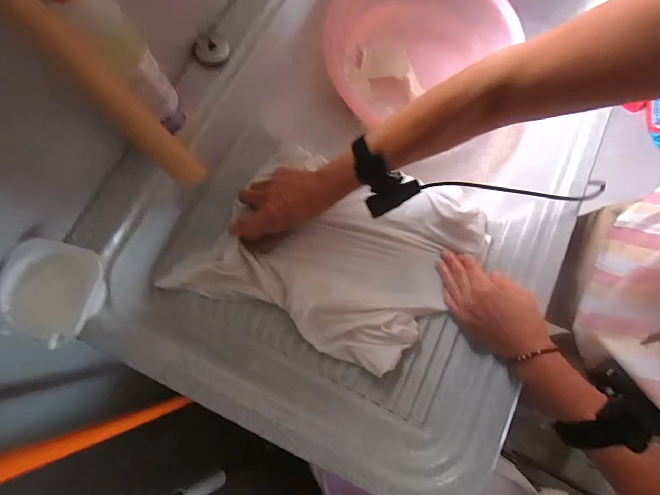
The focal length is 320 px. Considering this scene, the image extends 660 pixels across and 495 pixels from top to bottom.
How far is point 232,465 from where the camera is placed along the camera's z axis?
0.781 metres

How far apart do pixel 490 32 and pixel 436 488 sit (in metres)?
0.771

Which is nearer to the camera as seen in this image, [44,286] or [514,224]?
[44,286]

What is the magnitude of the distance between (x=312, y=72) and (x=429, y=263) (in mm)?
439

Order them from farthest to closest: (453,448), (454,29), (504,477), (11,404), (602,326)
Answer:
(504,477)
(454,29)
(11,404)
(453,448)
(602,326)

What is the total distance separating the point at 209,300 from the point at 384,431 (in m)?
0.284

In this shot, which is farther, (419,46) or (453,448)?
(419,46)

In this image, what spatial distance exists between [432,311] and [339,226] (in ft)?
0.569

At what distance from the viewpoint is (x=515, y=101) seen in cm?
25.7

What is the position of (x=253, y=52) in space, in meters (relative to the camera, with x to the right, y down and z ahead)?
(-0.117, -0.300, 0.496)

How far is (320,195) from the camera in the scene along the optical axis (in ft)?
1.338

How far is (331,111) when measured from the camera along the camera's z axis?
2.253 feet

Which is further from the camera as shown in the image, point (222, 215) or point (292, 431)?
point (222, 215)

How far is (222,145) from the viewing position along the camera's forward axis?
19.15 inches

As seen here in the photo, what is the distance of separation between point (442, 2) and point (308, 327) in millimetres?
666

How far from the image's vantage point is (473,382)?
39.1 centimetres

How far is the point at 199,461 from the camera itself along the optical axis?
74.9 centimetres

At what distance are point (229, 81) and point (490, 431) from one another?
564mm

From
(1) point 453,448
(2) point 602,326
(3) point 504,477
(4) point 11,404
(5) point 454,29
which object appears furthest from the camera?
(3) point 504,477

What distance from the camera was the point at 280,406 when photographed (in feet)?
1.194

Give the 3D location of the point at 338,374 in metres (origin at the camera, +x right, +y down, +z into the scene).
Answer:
(0.011, 0.164, 0.416)

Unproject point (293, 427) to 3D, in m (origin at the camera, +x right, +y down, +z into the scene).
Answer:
(-0.040, 0.197, 0.352)

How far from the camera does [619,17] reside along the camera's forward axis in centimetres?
18.7
